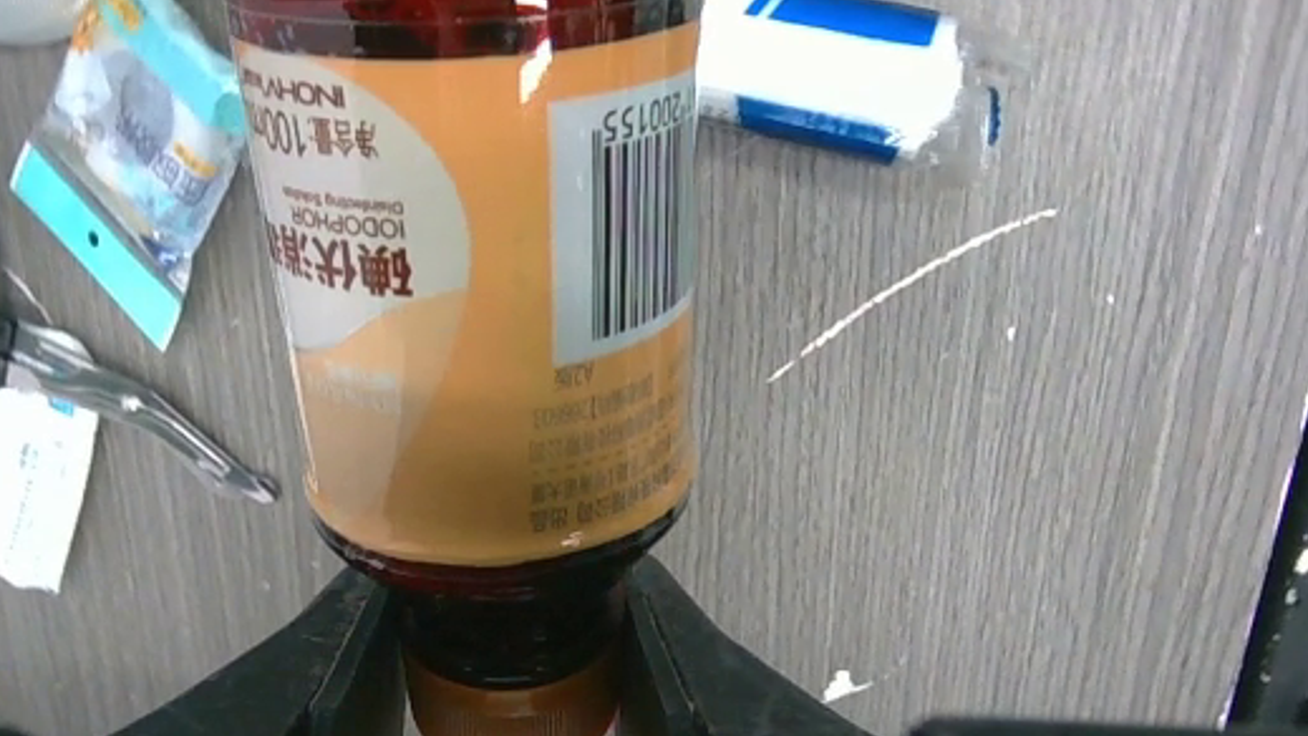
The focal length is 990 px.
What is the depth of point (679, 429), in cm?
10.5
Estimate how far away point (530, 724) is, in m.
0.117
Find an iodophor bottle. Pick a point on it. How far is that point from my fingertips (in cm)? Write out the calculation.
Where the fingertips would meet: at (501, 566), depth ≈ 14.9 cm
Iodophor bottle: at (467, 298), depth ≈ 8.6 cm
Forward = object depth - fingertip depth = 8.6 - 14.9 = -6.3 cm
Right of the fingertips ≈ -0.2 cm
Down from the fingertips ≈ -3.0 cm
Distance = √(forward² + right² + down²) = √((-6.3)² + (-0.2)² + (-3.0)²) = 7.0 cm
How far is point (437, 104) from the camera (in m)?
0.078
